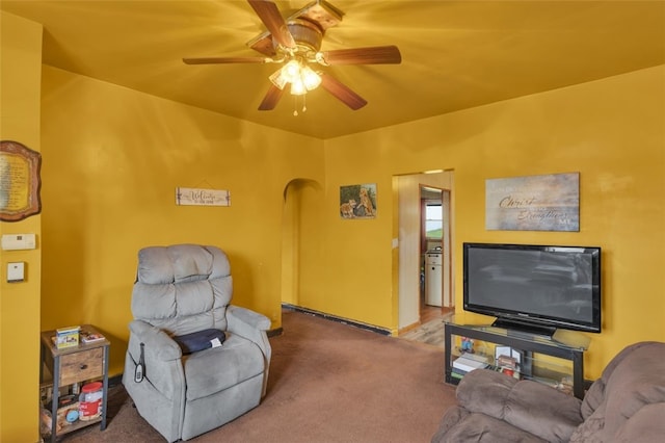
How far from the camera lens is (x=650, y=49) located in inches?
95.2

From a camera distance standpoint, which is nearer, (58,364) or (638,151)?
(58,364)

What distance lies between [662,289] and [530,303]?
0.91 metres

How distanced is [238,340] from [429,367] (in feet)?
6.23

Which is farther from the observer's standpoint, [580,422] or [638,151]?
[638,151]

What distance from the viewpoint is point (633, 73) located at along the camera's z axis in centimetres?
277

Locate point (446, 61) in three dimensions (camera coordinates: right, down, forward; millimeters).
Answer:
(841, -1179, 2584)

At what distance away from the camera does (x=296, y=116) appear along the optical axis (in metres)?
3.91

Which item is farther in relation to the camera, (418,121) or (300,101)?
(418,121)

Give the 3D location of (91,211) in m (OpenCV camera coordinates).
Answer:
(-2.02, -0.08, 2.93)

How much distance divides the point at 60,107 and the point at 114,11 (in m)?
1.23

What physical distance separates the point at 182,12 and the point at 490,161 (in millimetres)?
2945

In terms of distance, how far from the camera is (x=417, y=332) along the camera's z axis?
180 inches

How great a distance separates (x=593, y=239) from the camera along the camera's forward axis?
9.67 feet

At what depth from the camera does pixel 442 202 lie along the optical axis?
613cm

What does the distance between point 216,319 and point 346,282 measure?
86.5 inches

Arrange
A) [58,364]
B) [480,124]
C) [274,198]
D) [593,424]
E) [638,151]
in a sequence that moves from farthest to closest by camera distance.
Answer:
[274,198] → [480,124] → [638,151] → [58,364] → [593,424]

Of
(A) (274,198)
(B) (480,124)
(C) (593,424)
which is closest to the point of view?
(C) (593,424)

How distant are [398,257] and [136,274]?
2.93 m

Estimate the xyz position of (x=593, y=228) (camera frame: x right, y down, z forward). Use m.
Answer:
(2.20, 0.06, 2.95)

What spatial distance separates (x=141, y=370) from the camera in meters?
2.37

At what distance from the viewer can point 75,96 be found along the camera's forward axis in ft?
9.30

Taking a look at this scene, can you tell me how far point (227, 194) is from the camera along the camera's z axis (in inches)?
153
